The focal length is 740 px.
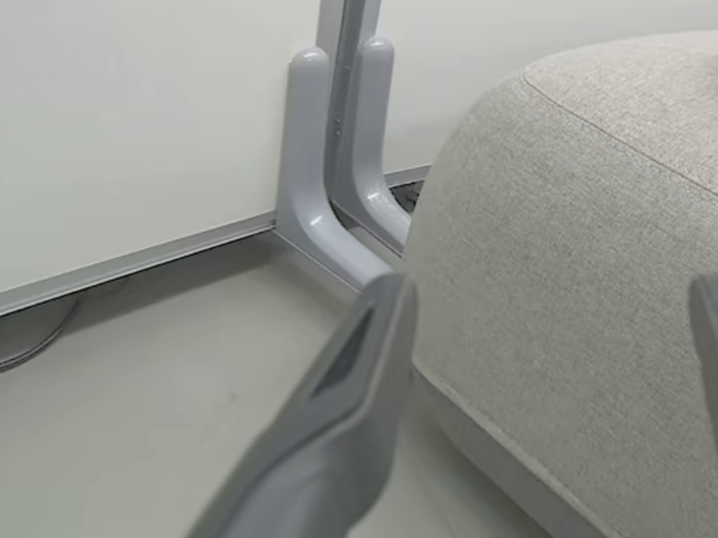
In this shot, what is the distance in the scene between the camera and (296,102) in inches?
26.83

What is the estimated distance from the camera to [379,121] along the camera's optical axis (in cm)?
76.4

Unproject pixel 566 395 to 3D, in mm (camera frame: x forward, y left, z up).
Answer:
(422, -119, -76)

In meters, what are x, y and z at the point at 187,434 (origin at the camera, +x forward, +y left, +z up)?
(0.628, 0.127, -0.127)

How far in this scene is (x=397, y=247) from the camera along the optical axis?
75.8 cm

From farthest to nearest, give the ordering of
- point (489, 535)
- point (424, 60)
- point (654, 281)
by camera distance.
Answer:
point (424, 60) → point (489, 535) → point (654, 281)

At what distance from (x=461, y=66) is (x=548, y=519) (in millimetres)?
507

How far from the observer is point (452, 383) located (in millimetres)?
510

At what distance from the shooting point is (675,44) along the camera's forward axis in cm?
48.8

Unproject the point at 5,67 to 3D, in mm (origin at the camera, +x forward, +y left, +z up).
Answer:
(524, 214, 127)

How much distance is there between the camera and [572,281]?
0.398m

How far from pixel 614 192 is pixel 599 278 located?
0.159ft

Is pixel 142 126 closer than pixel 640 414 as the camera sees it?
No

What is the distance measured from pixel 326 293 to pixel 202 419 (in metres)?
0.193

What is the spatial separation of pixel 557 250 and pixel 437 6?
0.419 metres

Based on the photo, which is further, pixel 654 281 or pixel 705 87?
pixel 705 87

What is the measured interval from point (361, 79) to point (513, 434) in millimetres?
389

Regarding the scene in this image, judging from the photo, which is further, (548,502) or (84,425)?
(84,425)

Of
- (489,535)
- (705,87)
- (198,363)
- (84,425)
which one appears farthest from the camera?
(198,363)

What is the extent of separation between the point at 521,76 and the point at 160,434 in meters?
0.389

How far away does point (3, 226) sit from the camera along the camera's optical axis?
586 mm

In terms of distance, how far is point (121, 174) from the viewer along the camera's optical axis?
0.622 meters

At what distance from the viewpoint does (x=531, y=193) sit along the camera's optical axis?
415mm
